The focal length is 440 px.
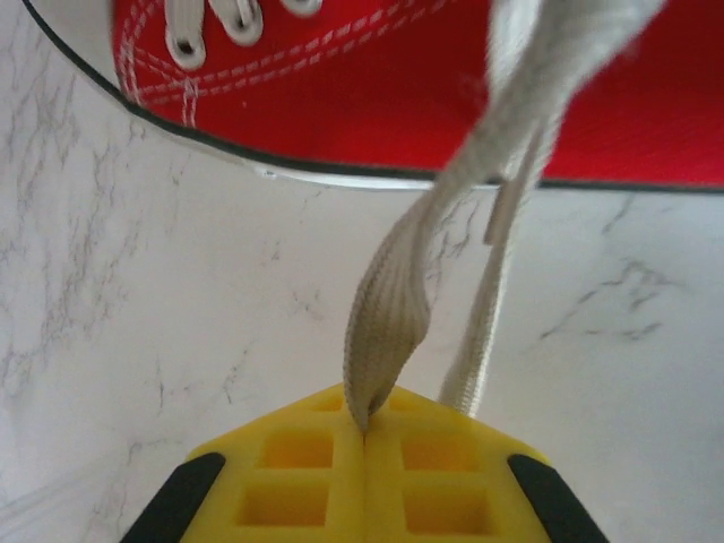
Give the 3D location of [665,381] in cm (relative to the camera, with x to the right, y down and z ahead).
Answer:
(6.5, 2.4, 9.3)

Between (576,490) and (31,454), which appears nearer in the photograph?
(576,490)

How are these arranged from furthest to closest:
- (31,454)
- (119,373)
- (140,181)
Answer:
(31,454) → (119,373) → (140,181)

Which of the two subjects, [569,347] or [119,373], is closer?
[569,347]

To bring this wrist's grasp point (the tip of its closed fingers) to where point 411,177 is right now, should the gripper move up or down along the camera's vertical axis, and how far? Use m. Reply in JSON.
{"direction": "up", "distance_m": 0.048}

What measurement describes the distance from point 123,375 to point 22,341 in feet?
0.303

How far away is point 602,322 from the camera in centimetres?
9.7

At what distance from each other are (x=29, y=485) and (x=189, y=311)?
0.199 m

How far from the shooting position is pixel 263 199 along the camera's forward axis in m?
0.140

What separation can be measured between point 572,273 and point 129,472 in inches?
8.25

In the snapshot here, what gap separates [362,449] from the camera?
0.067 meters

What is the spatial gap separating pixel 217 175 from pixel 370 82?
82 millimetres

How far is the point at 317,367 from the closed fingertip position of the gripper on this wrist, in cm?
4.6

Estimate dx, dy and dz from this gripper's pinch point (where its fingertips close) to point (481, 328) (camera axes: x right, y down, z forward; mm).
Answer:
(29, -15, 14)

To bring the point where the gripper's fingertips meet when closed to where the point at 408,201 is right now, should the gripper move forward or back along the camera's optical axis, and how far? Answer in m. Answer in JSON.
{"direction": "forward", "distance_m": 0.020}

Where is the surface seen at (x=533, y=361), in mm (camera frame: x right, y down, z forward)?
(41, 22, 106)

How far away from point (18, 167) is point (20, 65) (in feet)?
0.154

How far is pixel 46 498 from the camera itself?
0.253 metres

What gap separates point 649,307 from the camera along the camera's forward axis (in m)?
0.092

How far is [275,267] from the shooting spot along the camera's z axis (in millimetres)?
141

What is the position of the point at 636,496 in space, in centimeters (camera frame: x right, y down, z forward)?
(6.2, 5.1, 9.9)

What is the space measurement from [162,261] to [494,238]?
0.411 ft

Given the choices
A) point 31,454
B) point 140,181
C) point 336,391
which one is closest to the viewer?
point 336,391

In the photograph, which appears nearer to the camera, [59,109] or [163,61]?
[163,61]

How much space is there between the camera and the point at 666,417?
9.4 cm

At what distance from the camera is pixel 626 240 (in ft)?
0.303

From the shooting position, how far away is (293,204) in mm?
134
